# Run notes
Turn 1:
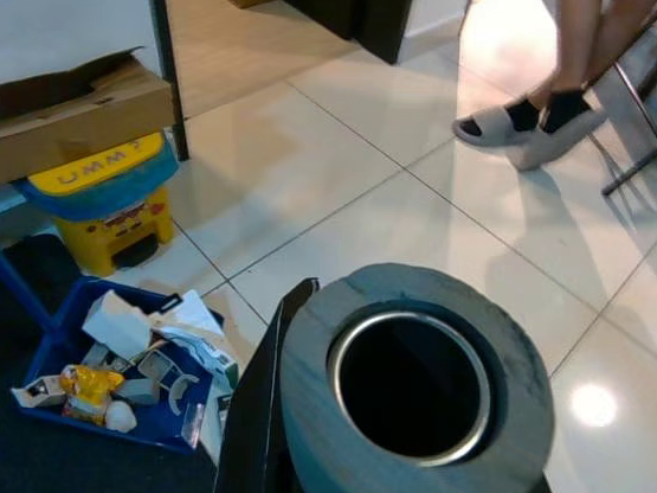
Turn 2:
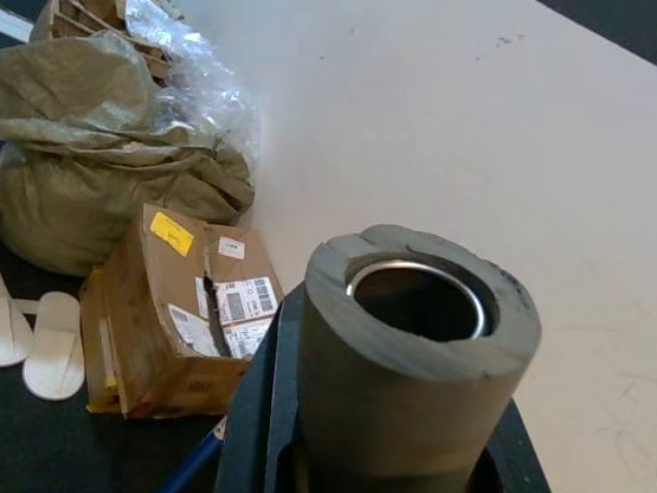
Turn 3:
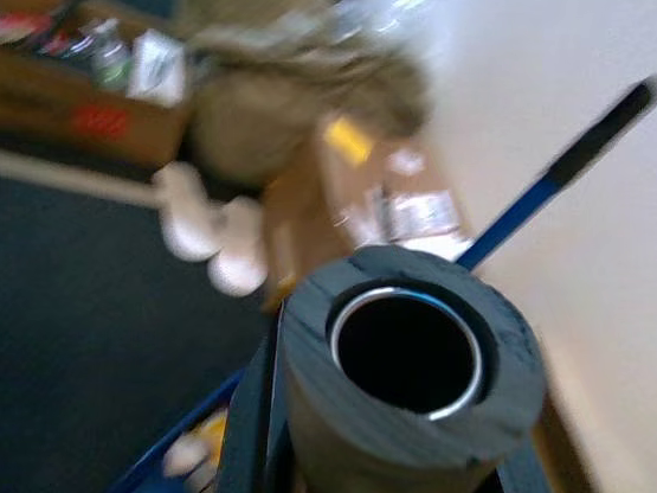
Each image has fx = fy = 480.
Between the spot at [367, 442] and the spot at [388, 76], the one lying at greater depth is the spot at [388, 76].
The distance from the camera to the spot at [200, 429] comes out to 75.0 cm.
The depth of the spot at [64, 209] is 93.8 cm.
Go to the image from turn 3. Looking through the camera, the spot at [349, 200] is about 91.1 cm away.
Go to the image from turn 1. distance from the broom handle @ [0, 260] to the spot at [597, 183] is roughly 143.7 cm
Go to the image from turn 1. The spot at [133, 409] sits 80.7 cm from the camera.
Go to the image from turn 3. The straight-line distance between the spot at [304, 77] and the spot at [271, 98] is 8.4 cm.
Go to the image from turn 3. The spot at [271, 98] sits 100.5 cm from the camera.
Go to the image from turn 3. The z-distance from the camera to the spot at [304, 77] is 99.0 cm.
